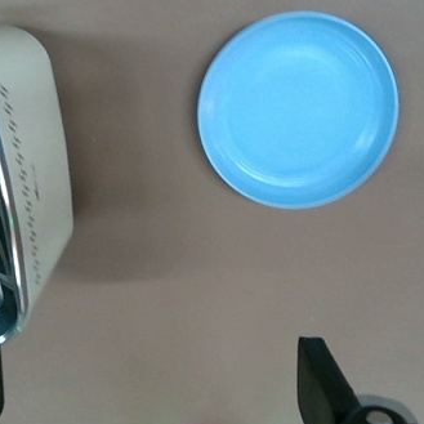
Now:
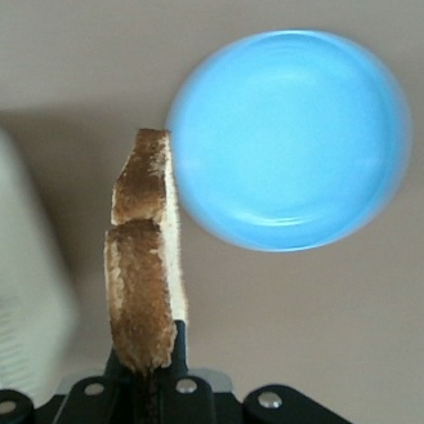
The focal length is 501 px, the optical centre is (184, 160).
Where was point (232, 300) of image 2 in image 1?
[215, 243]
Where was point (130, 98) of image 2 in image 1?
[169, 44]
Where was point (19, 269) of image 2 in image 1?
[47, 170]
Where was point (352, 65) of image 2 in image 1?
[366, 56]
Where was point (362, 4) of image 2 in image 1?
[386, 6]
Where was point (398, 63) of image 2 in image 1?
[404, 64]
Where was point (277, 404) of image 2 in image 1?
on the gripper
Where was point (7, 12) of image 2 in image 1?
out of view
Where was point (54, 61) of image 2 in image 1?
out of view
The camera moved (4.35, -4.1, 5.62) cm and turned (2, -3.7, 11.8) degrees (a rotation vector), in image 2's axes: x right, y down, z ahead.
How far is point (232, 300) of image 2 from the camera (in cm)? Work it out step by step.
Same point in image 1: (215, 243)
Lens distortion: small
Corrected for the turn = (215, 243) rotated by (-2, 3.7, -11.8) degrees = (266, 250)
Disparity in y = 250 − 300 = -50 px
Pixels from centre = 250 − 160 = 90 px
Depth = (focal length × move down − pixels from centre × move ahead) / disparity = (501 × (-4.1) − 90 × 5.62) / (-50) = (-2054.1 − 505.8) / (-50) = -2559.9 / (-50) = 51.2 cm
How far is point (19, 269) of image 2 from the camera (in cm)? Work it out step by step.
Same point in image 1: (47, 170)
Lens distortion: small
Corrected for the turn = (47, 170) rotated by (-2, 3.7, -11.8) degrees = (87, 211)
Disparity in x = 87 − 19 = 68 px
Pixels from centre = 87 − 184 = -97 px
Depth = (focal length × move right − pixels from centre × move ahead) / disparity = (501 × 4.35 − (-97) × 5.62) / 68 = (2179.35 − (-545.14)) / 68 = 2724.49 / 68 = 40.1 cm
